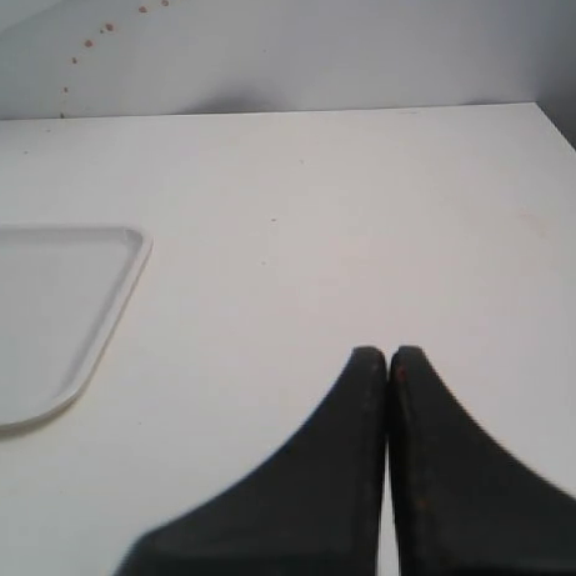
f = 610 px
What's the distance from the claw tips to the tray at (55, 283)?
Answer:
~39.0 centimeters
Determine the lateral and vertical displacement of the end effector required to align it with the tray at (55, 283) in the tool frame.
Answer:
left 22.4 centimeters and down 9.9 centimeters
